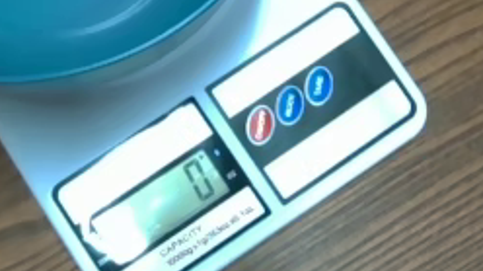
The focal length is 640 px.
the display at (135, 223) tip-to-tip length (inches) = 2
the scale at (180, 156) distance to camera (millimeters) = 249
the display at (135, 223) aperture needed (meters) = 0.02
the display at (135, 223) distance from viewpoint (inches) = 10
